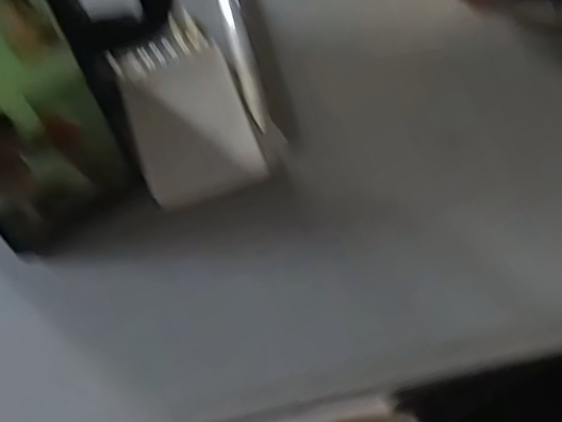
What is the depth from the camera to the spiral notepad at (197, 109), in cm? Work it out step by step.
Edge pixels: (170, 18), (239, 188)
Real span across the view ≈ 11.3 cm
Apparent span = sqrt((239 - 170)^2 + (188 - 18)^2) = 183 px
Focal length ≈ 660 px
Depth = focal length * real span / apparent span = 660 * 11.3 / 183 = 40.8 cm
